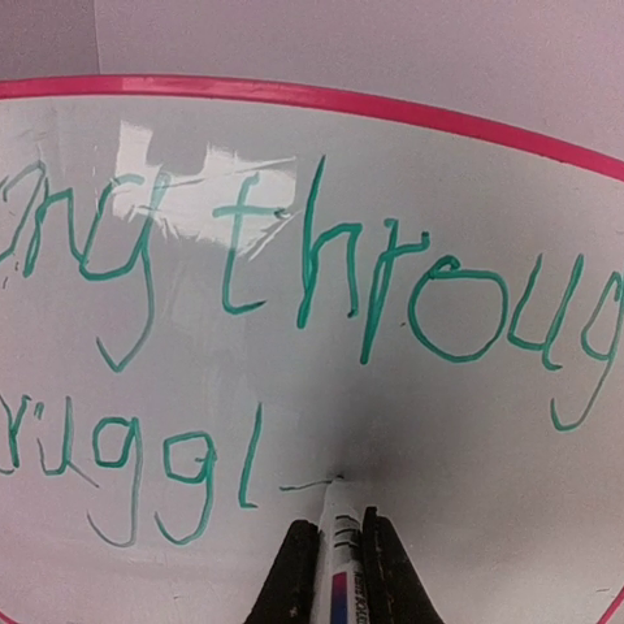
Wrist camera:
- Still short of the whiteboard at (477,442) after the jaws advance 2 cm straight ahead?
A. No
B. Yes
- B
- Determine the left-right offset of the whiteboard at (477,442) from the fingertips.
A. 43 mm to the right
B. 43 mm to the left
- A
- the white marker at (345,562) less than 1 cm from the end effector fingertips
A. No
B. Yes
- A
